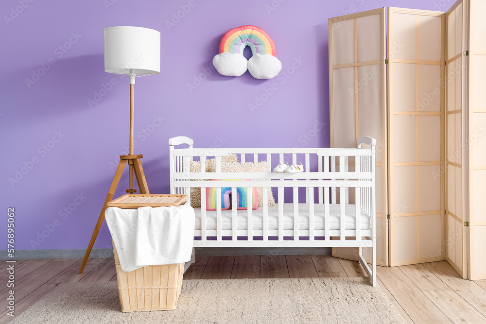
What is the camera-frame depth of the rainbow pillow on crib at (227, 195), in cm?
211.3
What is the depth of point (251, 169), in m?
2.281
